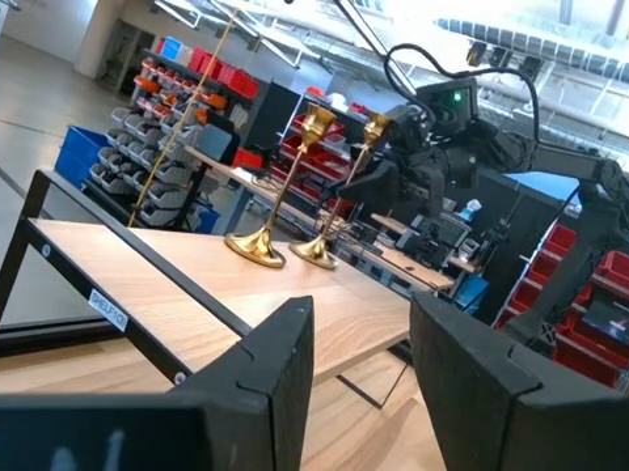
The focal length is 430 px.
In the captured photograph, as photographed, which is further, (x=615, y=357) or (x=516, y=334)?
(x=615, y=357)

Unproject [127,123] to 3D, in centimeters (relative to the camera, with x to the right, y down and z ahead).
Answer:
(-138.3, -83.1, 317.9)

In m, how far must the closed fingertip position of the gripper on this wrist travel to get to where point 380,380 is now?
0.58

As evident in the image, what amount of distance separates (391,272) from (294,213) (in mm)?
613

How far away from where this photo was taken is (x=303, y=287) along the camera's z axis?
0.40 metres

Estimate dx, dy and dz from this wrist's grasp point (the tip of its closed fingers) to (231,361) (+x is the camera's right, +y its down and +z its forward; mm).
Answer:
(-27, 1, -40)

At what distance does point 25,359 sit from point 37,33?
679.2 cm

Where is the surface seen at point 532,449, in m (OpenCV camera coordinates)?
(0.028, 0.027, 0.053)

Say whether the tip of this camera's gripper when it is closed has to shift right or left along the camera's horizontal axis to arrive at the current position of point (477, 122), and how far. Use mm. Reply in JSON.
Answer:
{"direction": "right", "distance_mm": 201}

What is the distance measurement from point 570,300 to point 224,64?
2.71 metres

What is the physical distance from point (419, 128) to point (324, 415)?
36.0 centimetres

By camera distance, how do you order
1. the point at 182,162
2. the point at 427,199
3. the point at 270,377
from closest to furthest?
the point at 270,377 → the point at 427,199 → the point at 182,162

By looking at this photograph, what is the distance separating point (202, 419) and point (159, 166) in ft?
10.18

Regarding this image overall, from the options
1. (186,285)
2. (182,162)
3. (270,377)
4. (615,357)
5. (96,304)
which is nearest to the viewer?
(270,377)

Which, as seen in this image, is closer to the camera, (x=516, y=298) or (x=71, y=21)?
(x=516, y=298)

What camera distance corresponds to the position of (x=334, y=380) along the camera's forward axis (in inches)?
22.80

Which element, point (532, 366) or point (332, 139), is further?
point (332, 139)

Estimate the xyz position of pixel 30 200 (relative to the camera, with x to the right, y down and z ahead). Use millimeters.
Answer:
(-181, -22, 274)

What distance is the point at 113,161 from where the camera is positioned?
10.618 feet

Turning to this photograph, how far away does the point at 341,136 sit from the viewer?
5297mm

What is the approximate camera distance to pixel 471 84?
533mm

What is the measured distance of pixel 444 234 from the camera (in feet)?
9.41

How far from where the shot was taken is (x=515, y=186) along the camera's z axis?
4.29 m

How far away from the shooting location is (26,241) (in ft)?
0.89

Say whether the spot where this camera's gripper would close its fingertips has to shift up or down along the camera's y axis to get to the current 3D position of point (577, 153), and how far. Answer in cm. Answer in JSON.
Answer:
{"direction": "up", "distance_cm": 13.9}

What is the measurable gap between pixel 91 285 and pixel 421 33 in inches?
181.45

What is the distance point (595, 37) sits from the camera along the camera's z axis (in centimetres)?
314.6
